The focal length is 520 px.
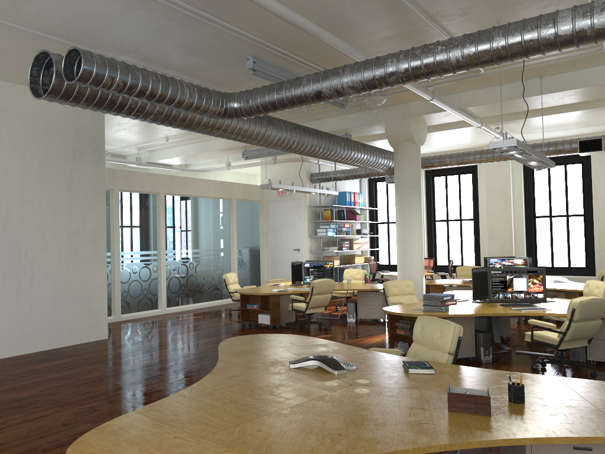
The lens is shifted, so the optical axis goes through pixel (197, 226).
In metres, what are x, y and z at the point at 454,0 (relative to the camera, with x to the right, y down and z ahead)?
(2.89, -2.55, 5.89)

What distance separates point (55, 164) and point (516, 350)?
8.01 meters

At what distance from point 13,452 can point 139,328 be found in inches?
254

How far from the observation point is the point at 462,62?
16.3 feet

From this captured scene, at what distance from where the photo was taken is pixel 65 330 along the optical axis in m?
9.17

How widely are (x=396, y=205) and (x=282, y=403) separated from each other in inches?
330

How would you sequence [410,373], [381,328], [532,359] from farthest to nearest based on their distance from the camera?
[381,328] > [532,359] > [410,373]

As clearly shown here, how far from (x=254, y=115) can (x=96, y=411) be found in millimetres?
3996

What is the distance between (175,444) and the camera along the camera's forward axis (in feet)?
8.86

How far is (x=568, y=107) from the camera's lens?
10.8m

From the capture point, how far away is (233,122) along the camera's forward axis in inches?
300

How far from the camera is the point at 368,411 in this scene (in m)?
3.17

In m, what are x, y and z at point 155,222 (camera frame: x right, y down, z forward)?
(-1.05, -0.11, 13.07)

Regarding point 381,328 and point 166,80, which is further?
point 381,328

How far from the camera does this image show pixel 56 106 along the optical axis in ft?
30.1

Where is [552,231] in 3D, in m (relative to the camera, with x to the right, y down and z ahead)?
(9.97, 0.12, 14.74)

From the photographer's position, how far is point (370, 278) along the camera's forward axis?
17424 millimetres

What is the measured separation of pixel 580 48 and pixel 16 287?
9196 millimetres

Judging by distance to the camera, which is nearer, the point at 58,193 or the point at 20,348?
the point at 20,348

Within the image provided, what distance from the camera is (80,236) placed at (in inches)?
372

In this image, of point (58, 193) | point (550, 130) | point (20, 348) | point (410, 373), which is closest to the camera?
point (410, 373)

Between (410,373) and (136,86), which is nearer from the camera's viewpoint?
(410,373)

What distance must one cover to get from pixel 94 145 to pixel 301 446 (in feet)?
26.1
